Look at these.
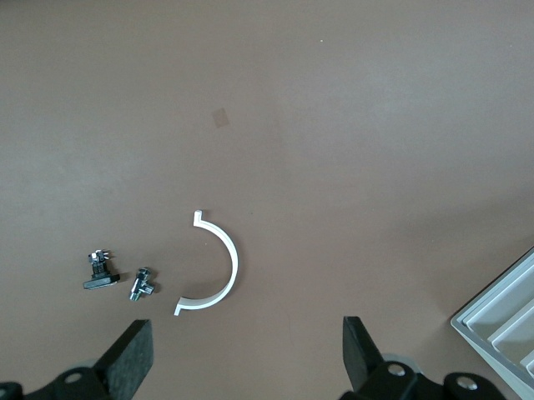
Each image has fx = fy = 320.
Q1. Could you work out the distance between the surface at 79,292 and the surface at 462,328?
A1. 27.3 inches

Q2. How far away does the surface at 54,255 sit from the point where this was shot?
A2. 22.8 inches

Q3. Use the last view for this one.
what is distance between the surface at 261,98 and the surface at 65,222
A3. 16.1 inches

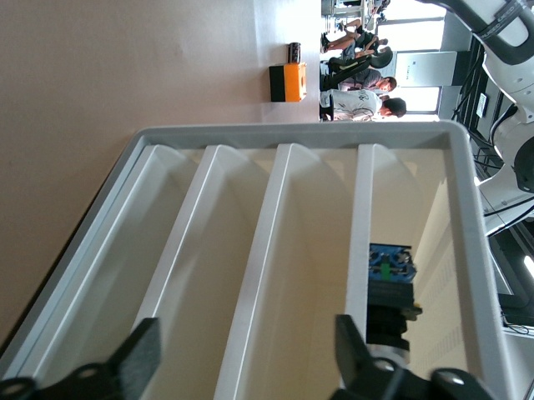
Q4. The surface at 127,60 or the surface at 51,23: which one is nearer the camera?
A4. the surface at 51,23

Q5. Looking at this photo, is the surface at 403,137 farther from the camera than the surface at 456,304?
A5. yes

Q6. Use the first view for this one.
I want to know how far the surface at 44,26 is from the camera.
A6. 21.2 inches

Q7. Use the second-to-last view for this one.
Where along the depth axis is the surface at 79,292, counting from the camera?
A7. 23.1 inches

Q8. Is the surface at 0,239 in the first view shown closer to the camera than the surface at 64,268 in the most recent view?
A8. no

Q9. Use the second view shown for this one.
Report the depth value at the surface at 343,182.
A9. 11.0 inches

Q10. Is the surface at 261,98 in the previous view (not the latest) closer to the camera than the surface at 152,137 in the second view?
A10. no

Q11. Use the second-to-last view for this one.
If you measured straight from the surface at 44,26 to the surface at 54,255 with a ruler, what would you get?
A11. 15.5 inches

